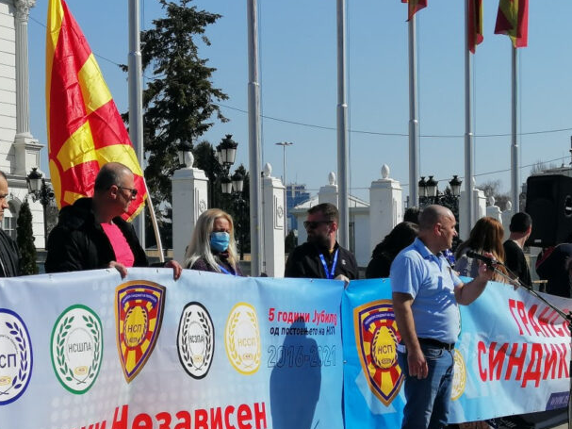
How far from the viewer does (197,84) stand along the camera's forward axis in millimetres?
57297

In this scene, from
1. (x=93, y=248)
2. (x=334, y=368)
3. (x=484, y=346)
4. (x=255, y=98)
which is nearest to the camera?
(x=93, y=248)

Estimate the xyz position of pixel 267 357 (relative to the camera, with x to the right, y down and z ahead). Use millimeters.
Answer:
(-123, 934, 6709)

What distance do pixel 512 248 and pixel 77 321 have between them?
5.47m

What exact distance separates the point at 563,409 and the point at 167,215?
62.5 meters

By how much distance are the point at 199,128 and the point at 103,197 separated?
169ft

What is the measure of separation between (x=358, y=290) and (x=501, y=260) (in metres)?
1.46

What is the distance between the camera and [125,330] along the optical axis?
5.71 meters

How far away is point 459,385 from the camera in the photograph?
8.35m

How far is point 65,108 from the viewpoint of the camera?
9.21 meters

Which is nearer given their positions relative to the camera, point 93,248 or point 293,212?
point 93,248

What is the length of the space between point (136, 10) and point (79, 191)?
541 centimetres

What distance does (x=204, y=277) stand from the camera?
20.8ft

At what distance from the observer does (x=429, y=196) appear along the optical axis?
38393 millimetres

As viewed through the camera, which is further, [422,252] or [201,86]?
[201,86]

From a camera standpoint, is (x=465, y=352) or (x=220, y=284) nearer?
(x=220, y=284)

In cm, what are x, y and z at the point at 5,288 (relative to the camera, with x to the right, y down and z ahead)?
(-135, 36, 497)

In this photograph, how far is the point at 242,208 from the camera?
67675 millimetres

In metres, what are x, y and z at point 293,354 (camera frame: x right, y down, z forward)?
(0.05, 0.94, 6.93)

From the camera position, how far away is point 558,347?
9.72 m

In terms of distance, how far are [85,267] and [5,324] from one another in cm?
119

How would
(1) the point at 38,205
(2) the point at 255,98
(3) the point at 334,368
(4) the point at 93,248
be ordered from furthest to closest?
(1) the point at 38,205
(2) the point at 255,98
(3) the point at 334,368
(4) the point at 93,248

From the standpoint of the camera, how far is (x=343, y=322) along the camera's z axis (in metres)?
7.44
